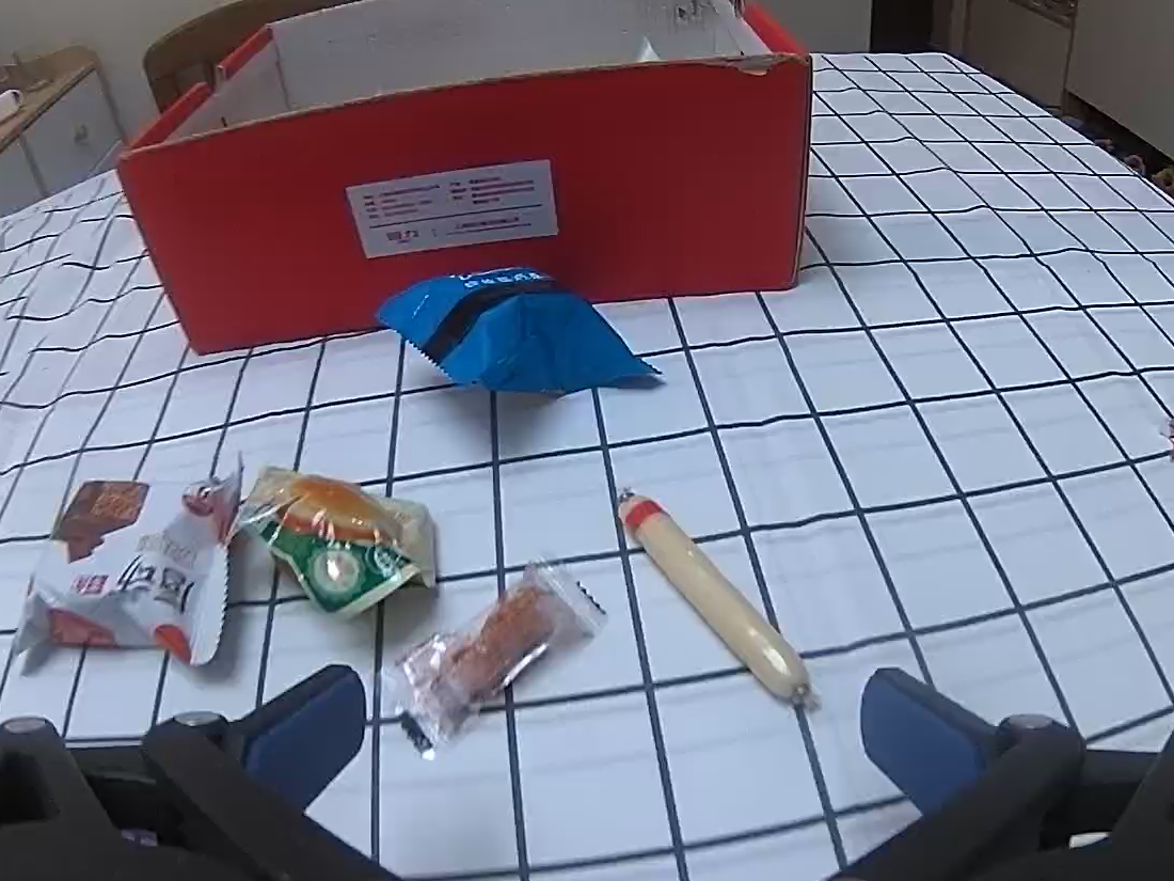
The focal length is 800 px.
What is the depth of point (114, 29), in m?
0.879
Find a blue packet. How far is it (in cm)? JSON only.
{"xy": [506, 331], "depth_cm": 24.5}
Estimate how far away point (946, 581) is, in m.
0.220
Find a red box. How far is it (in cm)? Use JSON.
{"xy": [661, 100], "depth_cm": 25.4}
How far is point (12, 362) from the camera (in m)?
0.346
